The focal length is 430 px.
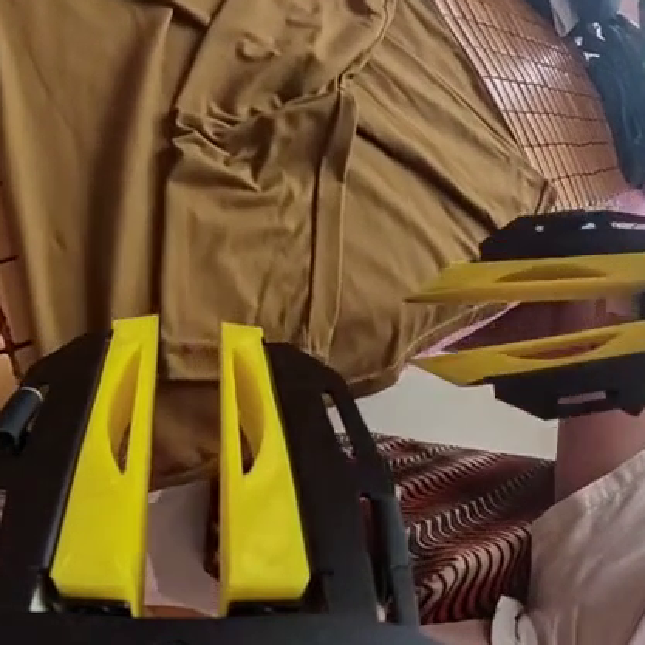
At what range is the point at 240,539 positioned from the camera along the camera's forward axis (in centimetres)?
6.6

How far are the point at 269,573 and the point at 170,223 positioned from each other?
0.680 ft

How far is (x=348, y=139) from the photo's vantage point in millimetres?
309

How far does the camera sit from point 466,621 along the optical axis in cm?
38.0

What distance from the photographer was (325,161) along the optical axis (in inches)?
11.68

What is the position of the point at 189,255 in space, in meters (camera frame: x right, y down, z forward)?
(-0.074, -0.038, 0.236)

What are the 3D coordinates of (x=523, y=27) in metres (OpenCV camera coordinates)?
(0.360, -0.460, 0.593)

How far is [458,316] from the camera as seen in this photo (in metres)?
0.373

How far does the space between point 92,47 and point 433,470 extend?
64.4 centimetres

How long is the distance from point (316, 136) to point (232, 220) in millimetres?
98

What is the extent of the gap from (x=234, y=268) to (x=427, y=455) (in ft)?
1.829

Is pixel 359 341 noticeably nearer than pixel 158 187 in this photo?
No

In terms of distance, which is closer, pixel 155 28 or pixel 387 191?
pixel 155 28

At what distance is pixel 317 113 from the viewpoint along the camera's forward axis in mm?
301

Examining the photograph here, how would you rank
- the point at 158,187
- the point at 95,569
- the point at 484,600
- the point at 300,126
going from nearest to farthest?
the point at 95,569 → the point at 158,187 → the point at 300,126 → the point at 484,600

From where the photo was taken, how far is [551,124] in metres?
0.552

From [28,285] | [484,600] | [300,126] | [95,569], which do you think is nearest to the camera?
[95,569]

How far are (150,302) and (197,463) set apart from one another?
0.315 feet

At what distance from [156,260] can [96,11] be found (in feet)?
0.600

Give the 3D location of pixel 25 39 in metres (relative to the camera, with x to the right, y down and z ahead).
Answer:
(-0.169, -0.180, 0.189)

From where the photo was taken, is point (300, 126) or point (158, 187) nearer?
point (158, 187)

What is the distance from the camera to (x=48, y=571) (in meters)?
0.052

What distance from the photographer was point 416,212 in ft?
1.112
